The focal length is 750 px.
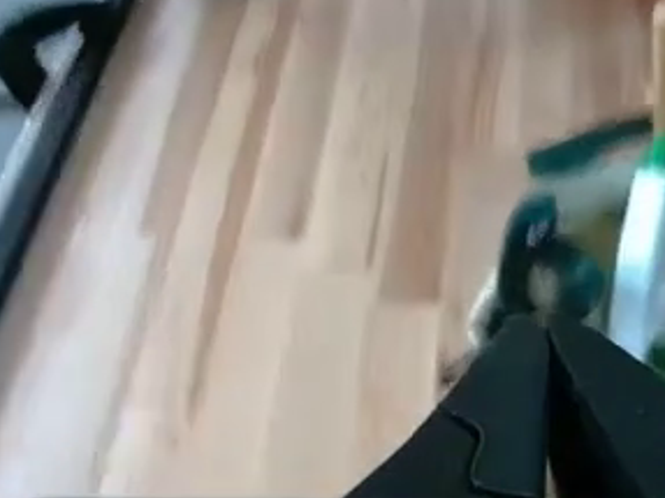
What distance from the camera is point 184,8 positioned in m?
0.649

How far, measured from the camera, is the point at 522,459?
0.209ft

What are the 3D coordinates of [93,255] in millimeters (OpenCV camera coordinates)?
(-153, 4, 529)

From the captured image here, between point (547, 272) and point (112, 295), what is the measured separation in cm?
31.7

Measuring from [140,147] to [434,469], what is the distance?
537mm

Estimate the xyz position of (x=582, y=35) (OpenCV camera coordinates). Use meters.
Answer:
(0.188, -0.161, 0.539)

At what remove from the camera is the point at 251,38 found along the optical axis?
0.613 metres

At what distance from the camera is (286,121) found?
55.6cm

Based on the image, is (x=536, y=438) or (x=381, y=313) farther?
(x=381, y=313)

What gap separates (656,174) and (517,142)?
24.9 centimetres

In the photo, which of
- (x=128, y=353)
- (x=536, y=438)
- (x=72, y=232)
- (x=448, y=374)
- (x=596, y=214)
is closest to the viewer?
(x=536, y=438)

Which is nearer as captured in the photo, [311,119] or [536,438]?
[536,438]

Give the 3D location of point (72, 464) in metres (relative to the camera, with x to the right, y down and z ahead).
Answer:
(-0.141, 0.120, 0.452)

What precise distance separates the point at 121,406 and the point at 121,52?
30.4cm

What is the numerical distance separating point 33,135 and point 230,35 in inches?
6.41

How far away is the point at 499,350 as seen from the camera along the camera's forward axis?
88 mm

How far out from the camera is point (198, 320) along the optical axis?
0.483m

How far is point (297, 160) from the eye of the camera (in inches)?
21.06

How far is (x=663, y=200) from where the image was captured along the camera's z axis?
25.3 centimetres

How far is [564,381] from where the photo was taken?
0.083 m

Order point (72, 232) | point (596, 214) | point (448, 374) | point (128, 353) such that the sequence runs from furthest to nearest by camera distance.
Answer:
1. point (72, 232)
2. point (128, 353)
3. point (448, 374)
4. point (596, 214)

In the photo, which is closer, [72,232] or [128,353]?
[128,353]

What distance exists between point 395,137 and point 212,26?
201mm
